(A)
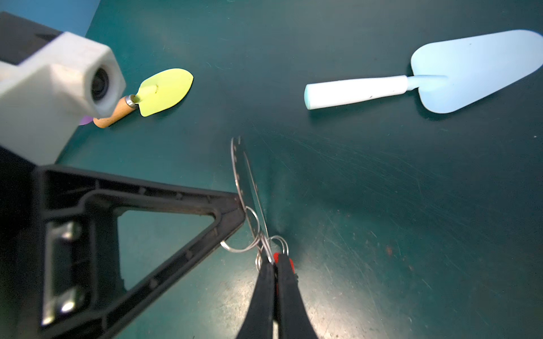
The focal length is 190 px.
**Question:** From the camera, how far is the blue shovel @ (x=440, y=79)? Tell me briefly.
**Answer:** It's roughly 19.0 centimetres from the lens.

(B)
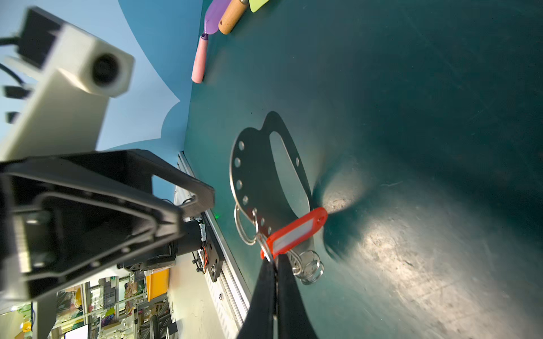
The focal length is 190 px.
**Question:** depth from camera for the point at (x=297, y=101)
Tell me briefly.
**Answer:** Around 22.2 centimetres.

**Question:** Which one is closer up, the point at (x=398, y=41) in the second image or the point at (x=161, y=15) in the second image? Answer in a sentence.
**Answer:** The point at (x=398, y=41) in the second image is the nearer one.

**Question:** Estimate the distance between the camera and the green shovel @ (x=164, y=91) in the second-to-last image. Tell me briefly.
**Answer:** Approximately 30.5 centimetres.

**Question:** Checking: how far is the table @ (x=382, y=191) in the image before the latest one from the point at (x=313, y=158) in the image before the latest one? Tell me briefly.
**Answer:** About 7.5 centimetres.

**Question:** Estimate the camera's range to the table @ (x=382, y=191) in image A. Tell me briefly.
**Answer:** I'd say 19.0 centimetres.

